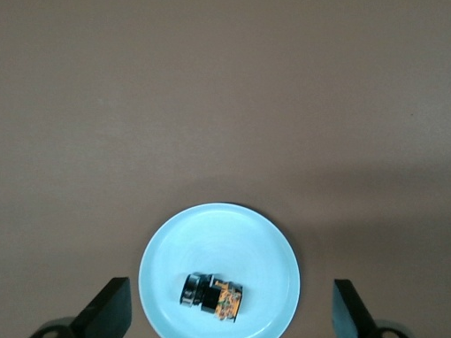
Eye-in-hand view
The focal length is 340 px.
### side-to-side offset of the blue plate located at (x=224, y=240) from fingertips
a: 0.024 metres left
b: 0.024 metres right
a: 0.024 metres left

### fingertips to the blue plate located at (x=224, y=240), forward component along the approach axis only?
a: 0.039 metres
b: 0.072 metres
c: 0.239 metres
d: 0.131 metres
c: 0.239 metres

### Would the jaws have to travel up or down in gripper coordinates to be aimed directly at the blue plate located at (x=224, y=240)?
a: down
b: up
a: down

